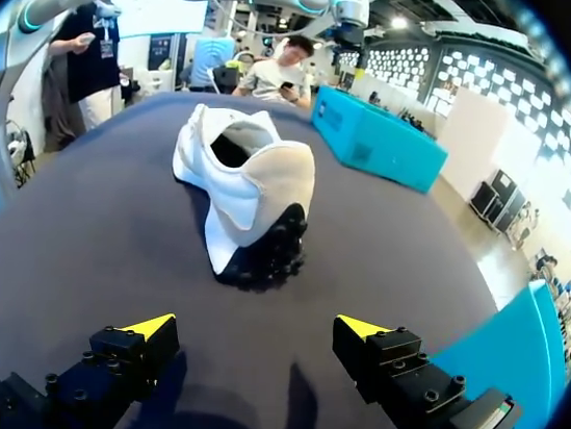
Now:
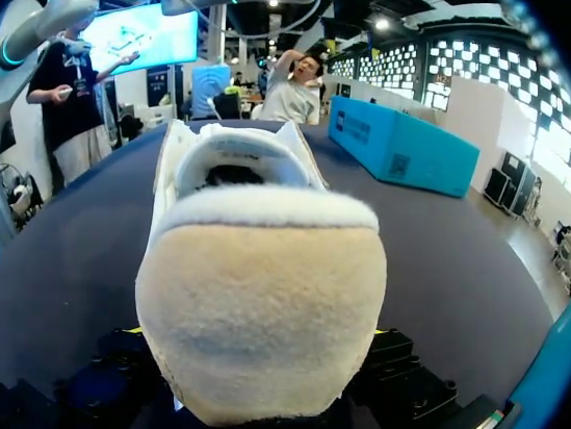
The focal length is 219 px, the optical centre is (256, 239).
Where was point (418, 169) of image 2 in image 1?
[381, 159]
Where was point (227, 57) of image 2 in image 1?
[234, 30]
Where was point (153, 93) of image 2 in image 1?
[154, 57]
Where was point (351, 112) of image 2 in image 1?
[331, 103]
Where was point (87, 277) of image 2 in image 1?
[98, 208]
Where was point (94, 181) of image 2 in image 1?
[99, 140]
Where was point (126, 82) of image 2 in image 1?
[128, 45]
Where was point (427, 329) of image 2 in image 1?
[344, 271]
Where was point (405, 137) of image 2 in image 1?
[369, 130]
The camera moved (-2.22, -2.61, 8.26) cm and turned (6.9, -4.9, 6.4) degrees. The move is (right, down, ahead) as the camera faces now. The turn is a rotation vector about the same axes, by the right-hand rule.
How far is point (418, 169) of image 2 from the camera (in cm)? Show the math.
Match in image 1: (381, 159)
Lens distortion: too large to triangulate
Depth ≈ 33.1 cm
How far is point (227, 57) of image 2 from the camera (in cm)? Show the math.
Match in image 1: (234, 30)
Lens distortion: too large to triangulate
Depth ≈ 410.5 cm
